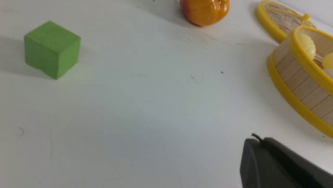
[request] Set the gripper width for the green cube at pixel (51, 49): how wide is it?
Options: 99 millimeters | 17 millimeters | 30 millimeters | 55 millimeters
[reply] 55 millimeters
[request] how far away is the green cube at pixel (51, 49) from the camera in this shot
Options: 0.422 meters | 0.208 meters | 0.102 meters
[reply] 0.208 meters
